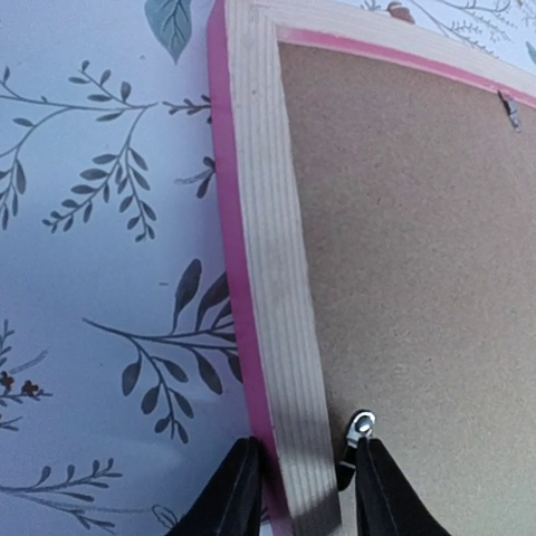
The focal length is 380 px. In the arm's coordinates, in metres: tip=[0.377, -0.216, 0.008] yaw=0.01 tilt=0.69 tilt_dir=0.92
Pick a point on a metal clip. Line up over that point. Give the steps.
Metal clip: at (509, 105)
Spot straight below the gripper: (308, 455)
Error right in the picture ≈ 0.108 m
Error up in the picture ≈ 0.132 m
Picture right, in the arm's axes = (cos(yaw), sin(yaw)) = (cos(0.01), sin(0.01)) = (1.000, 0.010)
Picture up, in the arm's axes = (-sin(yaw), cos(yaw)) = (-0.010, 1.000)
Move = error right · picture right + error up · picture up = 0.108 · (1.000, 0.010) + 0.132 · (-0.010, 1.000) = (0.107, 0.133) m
New position = tip + move = (0.377, -0.216) + (0.107, 0.133) = (0.484, -0.083) m
Distance to move = √(0.107² + 0.133²) = 0.171 m
Lined up to begin with (within 0.02 m)? 0.171 ≥ 0.02, so no
